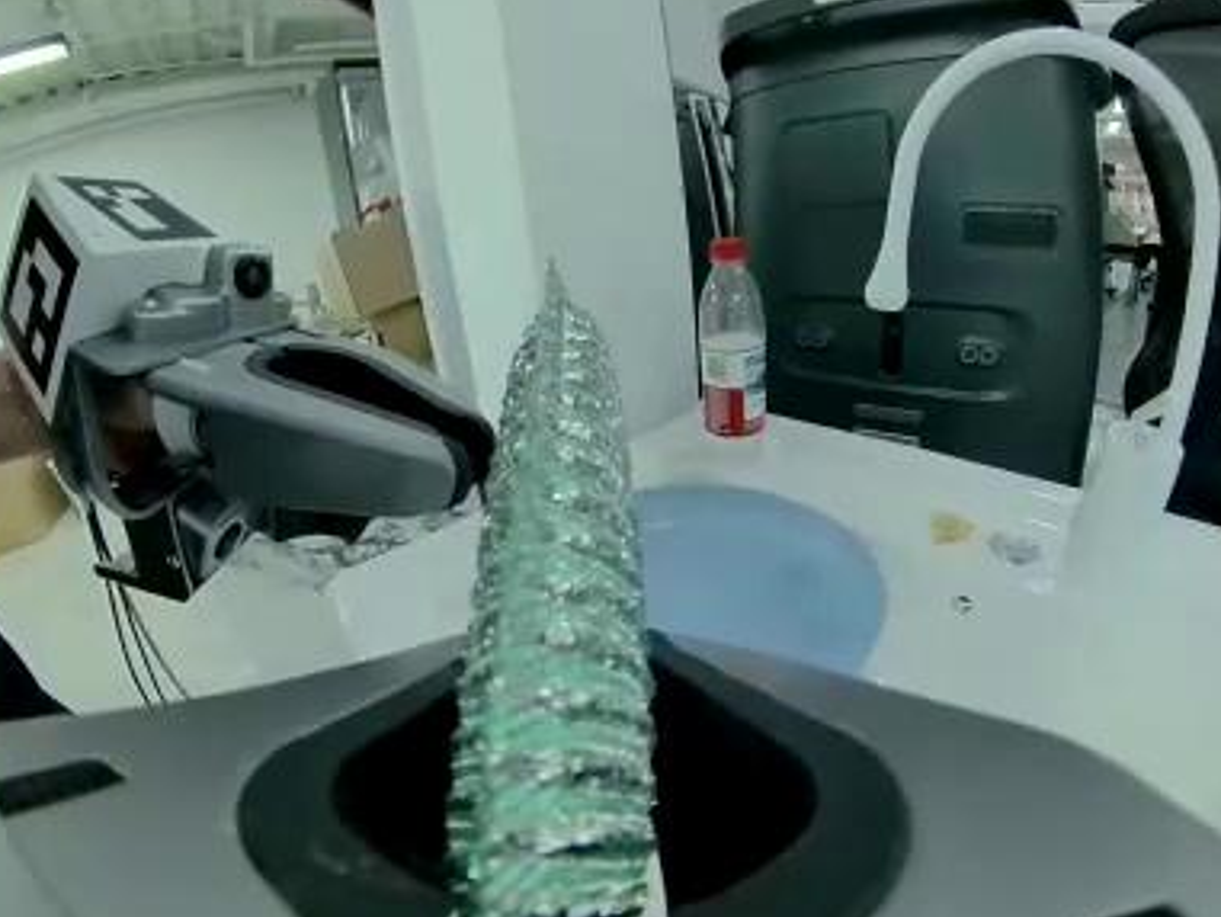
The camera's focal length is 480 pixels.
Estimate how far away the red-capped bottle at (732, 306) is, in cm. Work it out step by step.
Actual span ~ 19.8 cm
Endpoints: (732, 235), (732, 437)
Span in pixels = 437 - 235 = 202 px
Depth = focal length * actual span / span in pixels = 480 * 19.8 / 202 = 47.0 cm
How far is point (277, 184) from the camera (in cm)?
306.3
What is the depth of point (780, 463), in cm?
46.9
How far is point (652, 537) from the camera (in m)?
0.421
